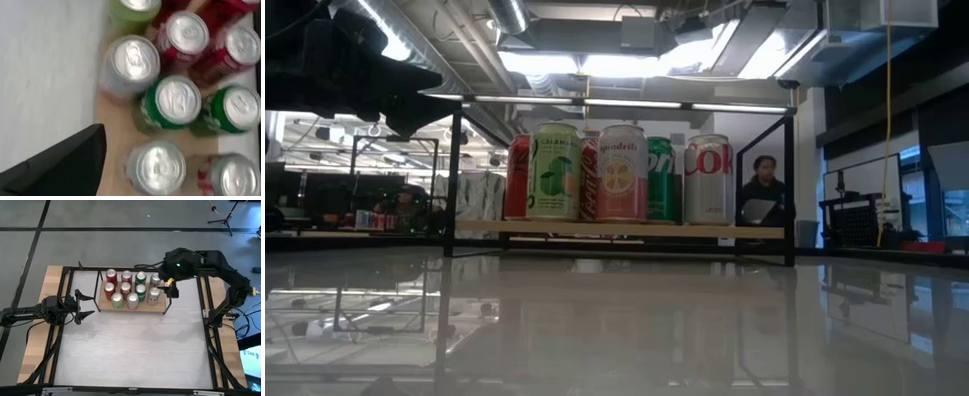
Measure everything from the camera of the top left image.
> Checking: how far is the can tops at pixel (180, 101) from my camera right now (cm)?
33.5
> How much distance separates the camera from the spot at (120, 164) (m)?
0.422
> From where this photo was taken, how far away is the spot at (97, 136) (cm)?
9.9
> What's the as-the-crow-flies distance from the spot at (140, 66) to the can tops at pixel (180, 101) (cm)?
6.2
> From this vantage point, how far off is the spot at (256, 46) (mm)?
377
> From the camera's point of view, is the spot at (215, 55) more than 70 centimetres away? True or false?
false
